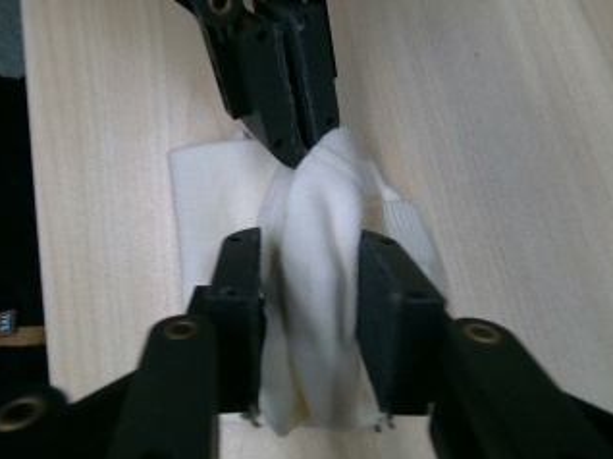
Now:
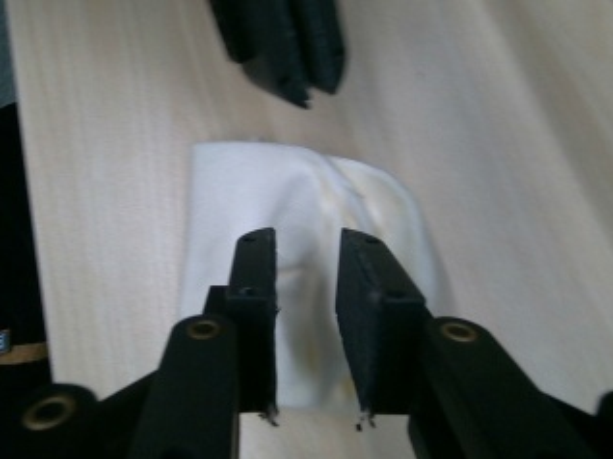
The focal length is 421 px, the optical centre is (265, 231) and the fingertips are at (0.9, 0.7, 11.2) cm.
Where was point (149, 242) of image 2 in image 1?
[158, 231]
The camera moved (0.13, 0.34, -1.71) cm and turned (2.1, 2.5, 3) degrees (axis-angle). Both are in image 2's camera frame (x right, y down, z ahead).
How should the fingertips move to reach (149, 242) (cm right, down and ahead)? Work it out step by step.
Match in image 1: (158, 231)
Lens distortion: small
Without the rotation = (158, 231) rotated by (-2.1, -2.5, -3) degrees = (139, 253)
Shift in y = 253 − 242 = 11 px
Pixels from centre = 253 − 231 = 22 px
Depth = (focal length × move down − pixels from centre × move ahead) ÷ shift = (421 × 0.34 − 22 × (-1.71)) ÷ 11 = (143.14 − (-37.62)) ÷ 11 = 180.76 ÷ 11 = 16.4 cm
Right of the camera = (x − centre x) × depth ÷ focal length = (149 − 265) × 16.4 ÷ 421 = -4.5 cm
Down from the camera = (y − centre y) × depth ÷ focal length = (242 − 231) × 16.4 ÷ 421 = 0.4 cm
From the fingertips = (right, down, depth) − fingertips = (-4.5, 0.4, 16.4) − (0.9, 0.7, 11.2) = (-5.4, -0.3, 5.2) cm
Would closing now pinch that exact spot? no
